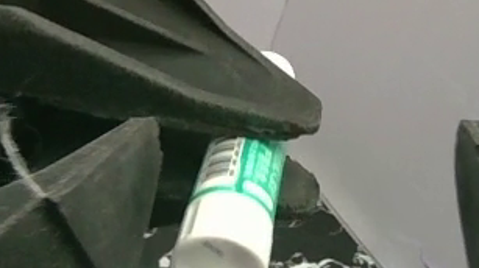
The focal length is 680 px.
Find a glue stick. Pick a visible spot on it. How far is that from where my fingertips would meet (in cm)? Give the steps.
Where the fingertips would meet: at (302, 133), depth ≈ 14.9 cm
Glue stick: at (223, 242), depth ≈ 13.3 cm
Ahead = object depth - fingertip depth = 13.3 - 14.9 = -1.6 cm
Right of the fingertips ≈ -1.5 cm
Down from the fingertips ≈ 2.0 cm
Straight-line distance = √(ahead² + right² + down²) = √((-1.6)² + (-1.5)² + 2.0²) = 3.0 cm
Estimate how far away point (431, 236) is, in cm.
78.8
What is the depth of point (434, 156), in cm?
77.4
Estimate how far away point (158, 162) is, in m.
0.147
